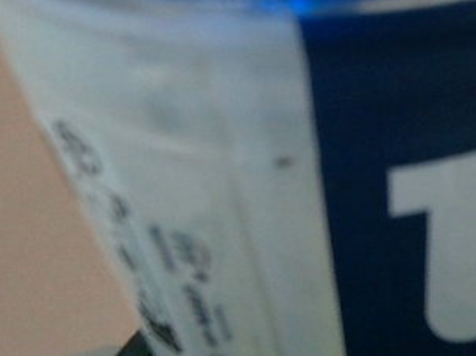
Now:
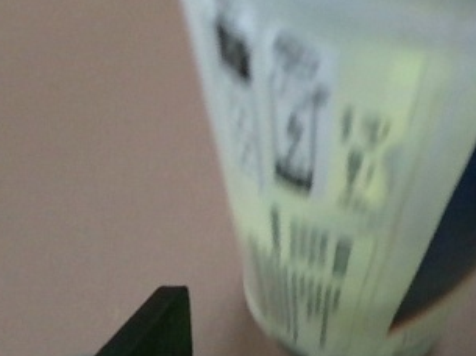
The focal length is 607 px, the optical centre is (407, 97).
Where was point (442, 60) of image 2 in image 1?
moved
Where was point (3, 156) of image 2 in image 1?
out of view
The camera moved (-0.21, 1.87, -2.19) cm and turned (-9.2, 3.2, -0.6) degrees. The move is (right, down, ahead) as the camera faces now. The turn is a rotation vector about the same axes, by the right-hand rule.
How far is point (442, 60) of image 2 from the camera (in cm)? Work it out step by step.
Same point in image 1: it moved, so can't triangulate
Depth ≈ 7.6 cm
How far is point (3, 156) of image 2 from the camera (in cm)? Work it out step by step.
Same point in image 1: out of view, so can't triangulate
Depth ≈ 24.8 cm
